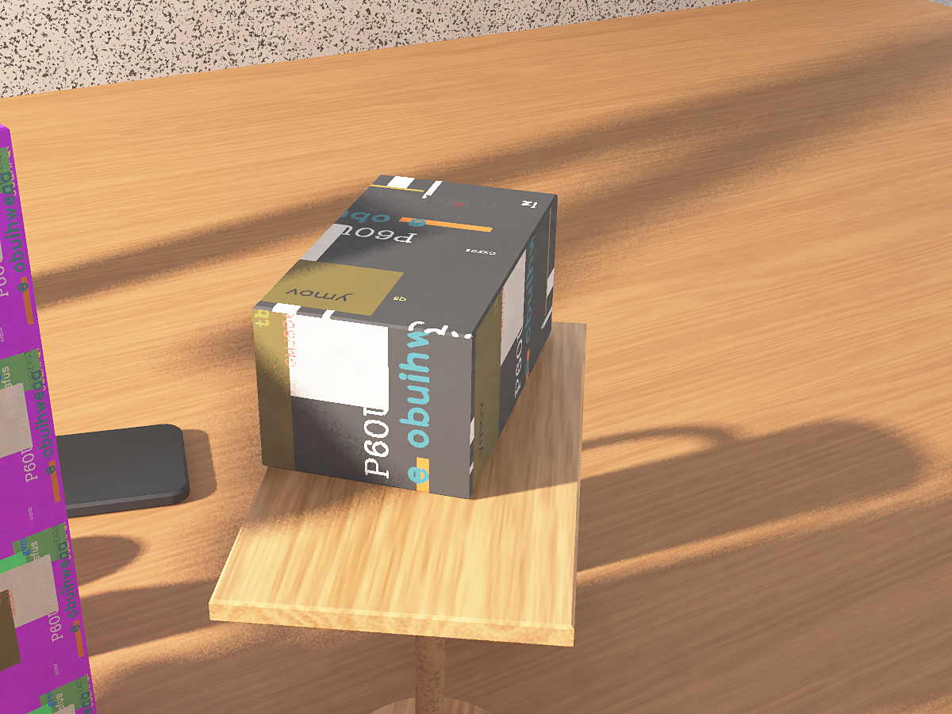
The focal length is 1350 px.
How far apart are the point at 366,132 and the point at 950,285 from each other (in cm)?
55.1

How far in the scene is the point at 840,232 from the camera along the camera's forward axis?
1.06 metres

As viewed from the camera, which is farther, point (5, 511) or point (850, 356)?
point (850, 356)

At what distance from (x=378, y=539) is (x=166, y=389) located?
1.426 feet

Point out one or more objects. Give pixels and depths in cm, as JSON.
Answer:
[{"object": "box", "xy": [407, 335], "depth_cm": 41.6}]

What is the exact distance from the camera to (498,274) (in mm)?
451

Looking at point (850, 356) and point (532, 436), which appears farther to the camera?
point (850, 356)

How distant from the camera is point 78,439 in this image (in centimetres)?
75.2

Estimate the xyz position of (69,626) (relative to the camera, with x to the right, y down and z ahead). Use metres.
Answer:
(-0.150, 0.100, 0.498)

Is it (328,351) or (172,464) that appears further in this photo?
(172,464)

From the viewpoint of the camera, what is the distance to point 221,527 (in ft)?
2.28

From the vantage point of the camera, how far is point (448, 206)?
504mm

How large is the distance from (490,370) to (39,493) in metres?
0.16

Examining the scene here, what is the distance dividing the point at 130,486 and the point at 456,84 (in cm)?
79.0

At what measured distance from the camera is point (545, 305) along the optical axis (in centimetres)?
52.6

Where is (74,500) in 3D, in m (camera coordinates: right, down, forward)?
(-0.208, 0.075, 0.699)

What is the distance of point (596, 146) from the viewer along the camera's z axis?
1235mm

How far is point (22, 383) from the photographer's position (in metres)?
0.45
